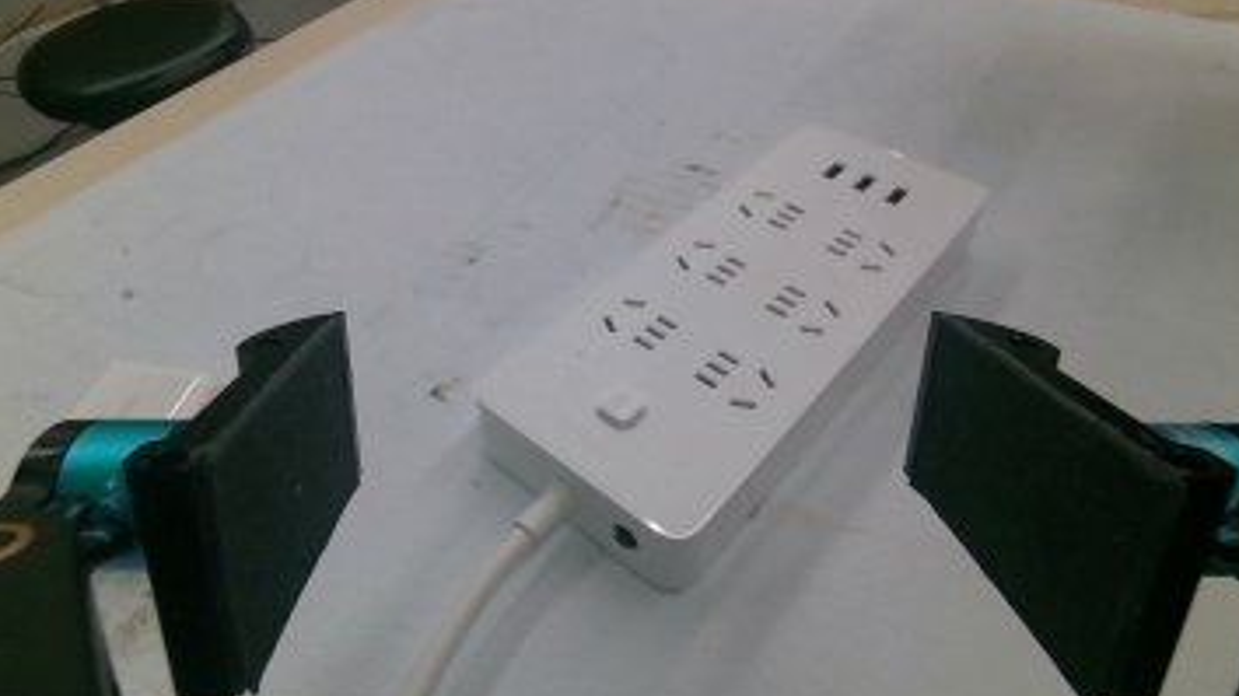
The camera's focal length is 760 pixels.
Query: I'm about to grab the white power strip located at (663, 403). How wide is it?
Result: 8.7 cm
